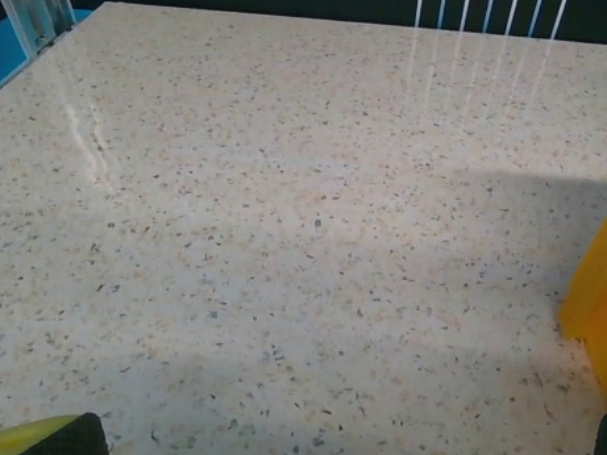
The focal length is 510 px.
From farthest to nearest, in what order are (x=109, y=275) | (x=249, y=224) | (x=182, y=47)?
(x=182, y=47)
(x=249, y=224)
(x=109, y=275)

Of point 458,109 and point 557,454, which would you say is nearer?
point 557,454

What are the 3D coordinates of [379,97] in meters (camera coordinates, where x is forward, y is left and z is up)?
(0.339, -0.051, 0.085)

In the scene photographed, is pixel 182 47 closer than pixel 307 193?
No

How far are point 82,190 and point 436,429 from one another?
0.688 feet

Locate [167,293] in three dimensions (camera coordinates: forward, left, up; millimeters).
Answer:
(221, 57, -28)

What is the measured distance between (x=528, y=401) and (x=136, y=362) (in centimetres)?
14.8

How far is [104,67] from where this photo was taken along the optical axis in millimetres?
372

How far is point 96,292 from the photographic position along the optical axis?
0.223 m

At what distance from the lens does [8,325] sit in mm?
211

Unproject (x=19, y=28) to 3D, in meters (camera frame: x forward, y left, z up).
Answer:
(0.449, 0.233, 0.164)

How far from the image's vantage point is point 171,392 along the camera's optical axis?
187mm

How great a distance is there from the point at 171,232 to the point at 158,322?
54 millimetres

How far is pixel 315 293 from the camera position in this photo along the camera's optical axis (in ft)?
0.719

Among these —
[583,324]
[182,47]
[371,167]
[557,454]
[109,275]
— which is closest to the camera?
[557,454]

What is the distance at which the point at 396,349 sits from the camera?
7.78 inches

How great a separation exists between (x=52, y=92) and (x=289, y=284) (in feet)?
0.751

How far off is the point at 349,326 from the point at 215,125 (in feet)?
0.544

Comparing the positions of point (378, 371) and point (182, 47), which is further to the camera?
point (182, 47)

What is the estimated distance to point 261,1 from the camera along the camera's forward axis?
1.459 ft

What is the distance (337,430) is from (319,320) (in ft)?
0.158

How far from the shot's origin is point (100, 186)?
276 mm

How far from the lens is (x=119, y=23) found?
428 mm
